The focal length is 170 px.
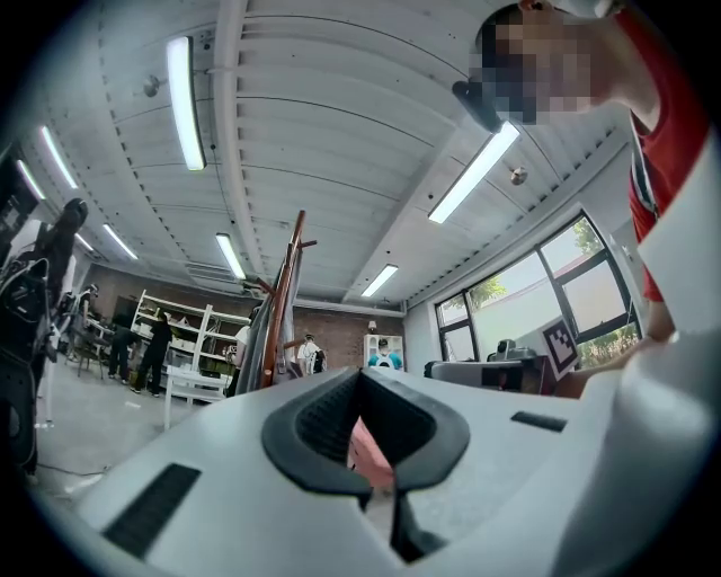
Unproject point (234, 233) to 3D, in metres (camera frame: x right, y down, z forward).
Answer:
(-1.260, -0.551, 1.438)

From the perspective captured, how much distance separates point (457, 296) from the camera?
227.4 cm

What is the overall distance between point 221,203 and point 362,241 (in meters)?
1.397

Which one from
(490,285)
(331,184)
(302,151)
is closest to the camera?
(302,151)

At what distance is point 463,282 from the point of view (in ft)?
6.639

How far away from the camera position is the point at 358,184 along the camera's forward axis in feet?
3.897

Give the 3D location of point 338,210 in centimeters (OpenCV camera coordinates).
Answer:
(-19.0, -68.3, 139.3)

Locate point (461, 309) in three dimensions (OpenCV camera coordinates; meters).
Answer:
(1.430, 0.295, 2.195)

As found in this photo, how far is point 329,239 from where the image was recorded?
171.6cm

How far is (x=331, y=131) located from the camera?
0.808 m

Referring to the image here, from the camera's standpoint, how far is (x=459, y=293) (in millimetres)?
2264

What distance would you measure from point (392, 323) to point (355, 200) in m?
2.208

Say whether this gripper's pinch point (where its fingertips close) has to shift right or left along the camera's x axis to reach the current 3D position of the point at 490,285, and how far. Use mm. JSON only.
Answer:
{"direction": "right", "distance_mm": 1677}

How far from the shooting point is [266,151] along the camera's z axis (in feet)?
2.782

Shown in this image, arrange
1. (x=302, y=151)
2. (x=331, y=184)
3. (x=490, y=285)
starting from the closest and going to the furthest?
(x=302, y=151) < (x=331, y=184) < (x=490, y=285)

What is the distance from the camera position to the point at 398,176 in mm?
1134

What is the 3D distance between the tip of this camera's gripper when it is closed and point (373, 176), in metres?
1.361

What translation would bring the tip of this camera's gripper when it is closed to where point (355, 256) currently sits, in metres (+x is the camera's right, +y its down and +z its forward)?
(-0.067, -0.434, 1.868)

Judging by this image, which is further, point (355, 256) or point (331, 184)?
point (355, 256)

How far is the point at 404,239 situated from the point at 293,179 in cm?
118.9

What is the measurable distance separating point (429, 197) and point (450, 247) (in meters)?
0.751

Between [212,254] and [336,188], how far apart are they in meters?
1.734

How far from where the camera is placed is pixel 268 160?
3.020 feet

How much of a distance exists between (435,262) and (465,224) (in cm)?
64.6

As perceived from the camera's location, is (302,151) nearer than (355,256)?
Yes

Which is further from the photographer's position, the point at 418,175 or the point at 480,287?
the point at 480,287
